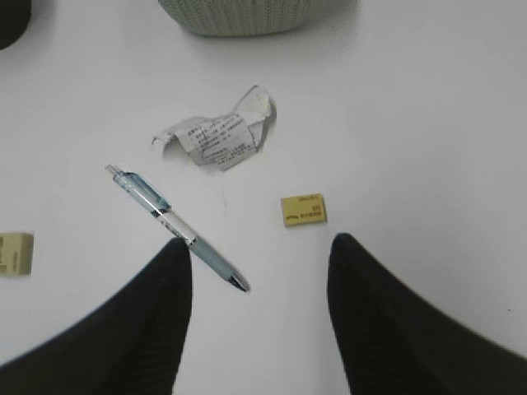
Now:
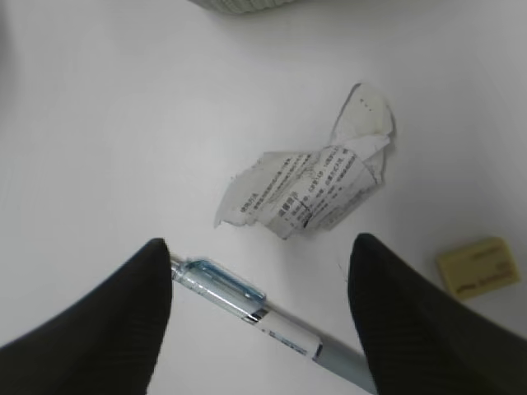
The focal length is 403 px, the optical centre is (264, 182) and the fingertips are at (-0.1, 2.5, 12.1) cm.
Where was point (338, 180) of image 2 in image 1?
[228, 129]
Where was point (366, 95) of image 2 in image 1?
[260, 93]
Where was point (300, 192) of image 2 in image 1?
[203, 127]
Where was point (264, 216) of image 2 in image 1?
[179, 133]
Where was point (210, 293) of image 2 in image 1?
[134, 191]
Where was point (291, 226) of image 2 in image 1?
[194, 146]
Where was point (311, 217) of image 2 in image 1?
[207, 146]
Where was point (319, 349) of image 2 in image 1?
[193, 241]
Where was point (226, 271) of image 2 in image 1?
[149, 184]
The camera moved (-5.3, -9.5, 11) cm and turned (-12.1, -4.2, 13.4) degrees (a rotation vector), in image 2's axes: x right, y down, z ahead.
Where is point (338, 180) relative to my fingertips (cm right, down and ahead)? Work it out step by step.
In image 1: (228, 129)
Lens distortion: small
Corrected for the turn = (228, 129) rotated by (12.1, 4.2, -13.4) degrees = (234, 47)
Disparity in y = 47 − 180 = -133 px
Pixels from centre = 47 − 182 = -135 px
Depth = (focal length × move down − pixels from centre × move ahead) / disparity = (403 × (-9.5) − (-135) × 11) / (-133) = (-3828.5 − (-1485)) / (-133) = -2343.5 / (-133) = 17.6 cm
Right of the camera = (x − centre x) × depth / focal length = (338 − 264) × 17.6 / 403 = 3.2 cm
Down from the camera = (y − centre y) × depth / focal length = (180 − 182) × 17.6 / 403 = -0.1 cm
Offset = (right, down, depth) − fingertips = (3.2, -0.1, 17.6) − (-0.1, 2.5, 12.1) = (3.3, -2.6, 5.5) cm
Would closing now pinch that exact spot? no
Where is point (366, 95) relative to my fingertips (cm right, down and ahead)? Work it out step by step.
In image 1: (260, 93)
Lens distortion: small
Corrected for the turn = (260, 93) rotated by (12.1, 4.2, -13.4) degrees = (258, -1)
Disparity in x = 258 − 366 = -108 px
Pixels from centre = 258 − 264 = -6 px
Depth = (focal length × move right − pixels from centre × move ahead) / disparity = (403 × (-5.3) − (-6) × 11) / (-108) = (-2135.9 − (-66)) / (-108) = -2069.9 / (-108) = 19.2 cm
Right of the camera = (x − centre x) × depth / focal length = (366 − 264) × 19.2 / 403 = 4.9 cm
Down from the camera = (y − centre y) × depth / focal length = (95 − 182) × 19.2 / 403 = -4.1 cm
Offset = (right, down, depth) − fingertips = (4.9, -4.1, 19.2) − (-0.1, 2.5, 12.1) = (5.0, -6.6, 7.1) cm
Would closing now pinch that exact spot? no
